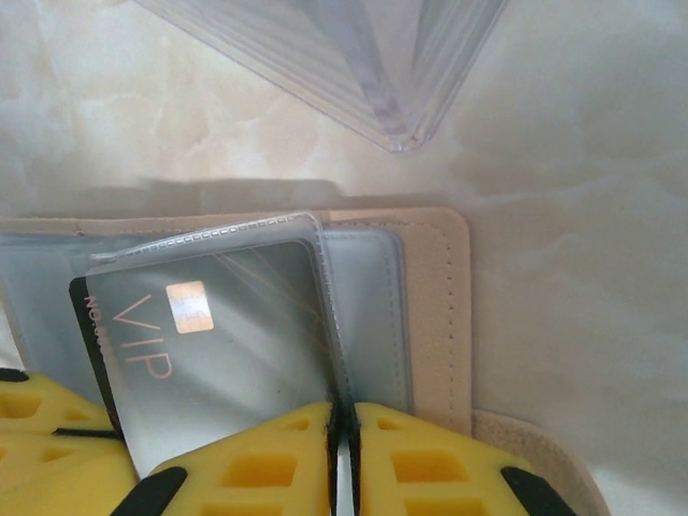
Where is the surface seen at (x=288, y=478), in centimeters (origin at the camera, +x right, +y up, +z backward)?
(-0.9, -3.5, -6.9)

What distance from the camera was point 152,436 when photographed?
11.2cm

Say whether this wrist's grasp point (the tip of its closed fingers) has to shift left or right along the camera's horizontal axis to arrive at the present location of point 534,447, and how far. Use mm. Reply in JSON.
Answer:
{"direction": "right", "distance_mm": 37}

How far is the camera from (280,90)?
0.280 ft

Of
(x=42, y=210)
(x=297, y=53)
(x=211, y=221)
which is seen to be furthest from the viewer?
(x=42, y=210)

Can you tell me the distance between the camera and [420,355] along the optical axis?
0.277 feet

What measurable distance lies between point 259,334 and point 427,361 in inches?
1.50

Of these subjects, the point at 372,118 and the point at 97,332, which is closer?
the point at 372,118

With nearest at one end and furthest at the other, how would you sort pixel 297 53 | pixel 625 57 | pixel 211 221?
pixel 625 57
pixel 297 53
pixel 211 221

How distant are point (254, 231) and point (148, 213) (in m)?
0.04

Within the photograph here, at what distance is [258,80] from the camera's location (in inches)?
3.42

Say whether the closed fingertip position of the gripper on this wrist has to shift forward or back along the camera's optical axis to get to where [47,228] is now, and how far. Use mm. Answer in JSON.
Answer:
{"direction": "forward", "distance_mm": 39}

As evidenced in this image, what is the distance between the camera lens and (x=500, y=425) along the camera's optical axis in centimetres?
8.4

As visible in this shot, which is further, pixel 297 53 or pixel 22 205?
pixel 22 205

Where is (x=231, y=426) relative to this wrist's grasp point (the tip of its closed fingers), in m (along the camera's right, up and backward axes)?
(-0.029, -0.006, -0.014)

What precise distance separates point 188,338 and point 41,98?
0.266 feet

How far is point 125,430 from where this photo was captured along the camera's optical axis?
0.10 meters

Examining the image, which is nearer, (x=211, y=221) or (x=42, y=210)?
(x=211, y=221)

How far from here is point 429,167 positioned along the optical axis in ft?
0.25

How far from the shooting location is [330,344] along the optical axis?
0.09 m

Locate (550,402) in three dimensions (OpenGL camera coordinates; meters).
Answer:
(0.039, -0.026, -0.079)

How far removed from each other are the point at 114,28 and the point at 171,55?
0.02 metres

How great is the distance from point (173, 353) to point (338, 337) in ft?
0.15

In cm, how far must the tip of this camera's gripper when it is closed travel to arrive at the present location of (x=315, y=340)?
2.0

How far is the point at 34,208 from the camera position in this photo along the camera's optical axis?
5.24 inches

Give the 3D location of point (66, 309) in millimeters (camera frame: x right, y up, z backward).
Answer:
(-91, -15, -137)
